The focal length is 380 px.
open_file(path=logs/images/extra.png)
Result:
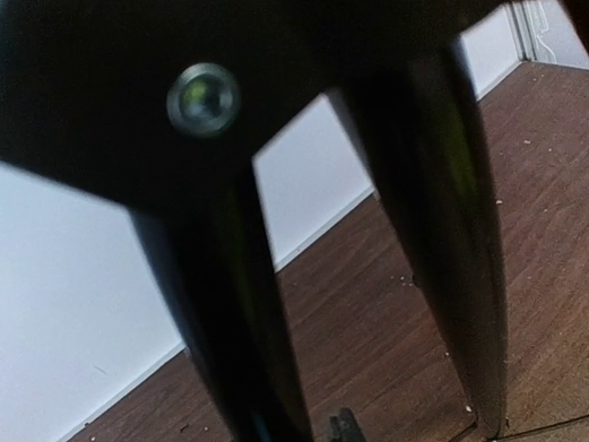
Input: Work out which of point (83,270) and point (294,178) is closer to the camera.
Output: point (83,270)
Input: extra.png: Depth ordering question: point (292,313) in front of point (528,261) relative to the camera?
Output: No
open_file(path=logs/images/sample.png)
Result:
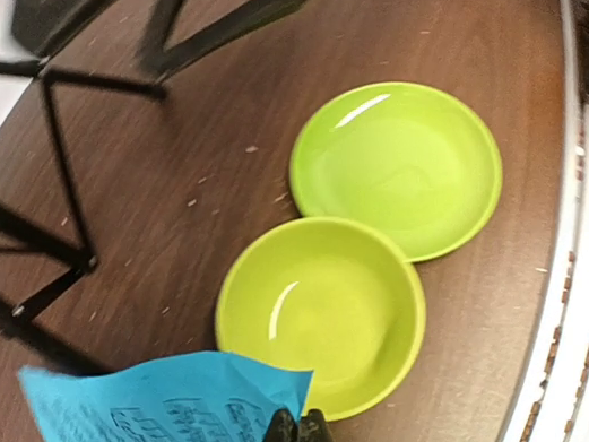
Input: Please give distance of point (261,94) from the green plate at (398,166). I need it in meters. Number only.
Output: 0.149
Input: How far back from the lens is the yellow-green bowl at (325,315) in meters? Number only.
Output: 0.240
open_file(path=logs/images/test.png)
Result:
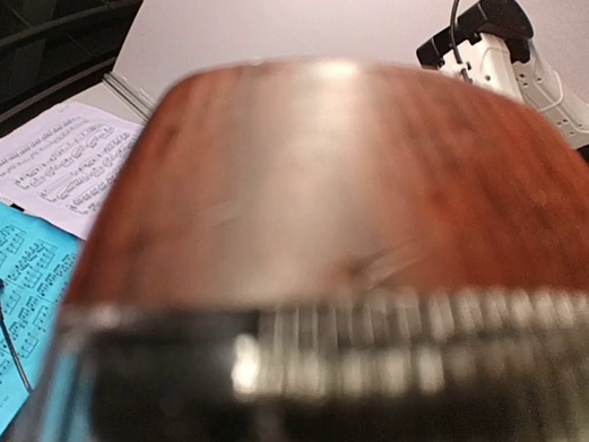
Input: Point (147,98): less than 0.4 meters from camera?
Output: No
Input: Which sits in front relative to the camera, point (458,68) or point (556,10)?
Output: point (458,68)
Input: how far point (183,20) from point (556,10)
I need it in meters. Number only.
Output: 0.811
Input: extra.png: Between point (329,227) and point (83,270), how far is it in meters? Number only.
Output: 0.315
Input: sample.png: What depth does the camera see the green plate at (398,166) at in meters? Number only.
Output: 0.274
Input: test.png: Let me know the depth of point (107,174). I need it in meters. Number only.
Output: 0.375
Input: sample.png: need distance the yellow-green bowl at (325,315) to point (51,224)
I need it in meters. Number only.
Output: 0.298
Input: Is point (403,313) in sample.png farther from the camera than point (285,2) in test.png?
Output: No
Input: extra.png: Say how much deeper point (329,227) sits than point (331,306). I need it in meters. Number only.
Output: 0.102
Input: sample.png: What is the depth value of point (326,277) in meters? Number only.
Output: 0.248
